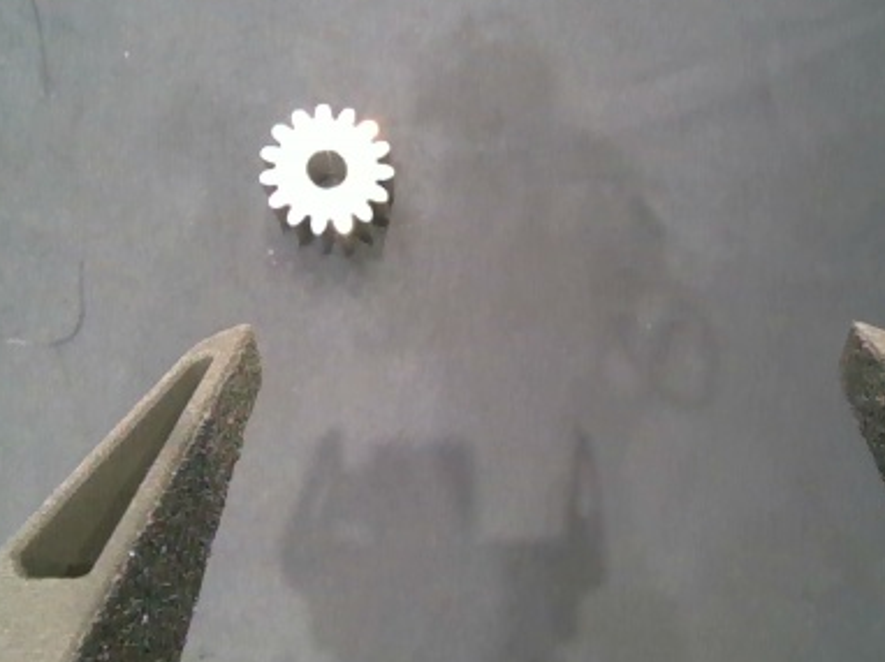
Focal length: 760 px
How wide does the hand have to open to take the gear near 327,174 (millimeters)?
About 46 mm
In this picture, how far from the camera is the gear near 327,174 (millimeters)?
About 301 mm
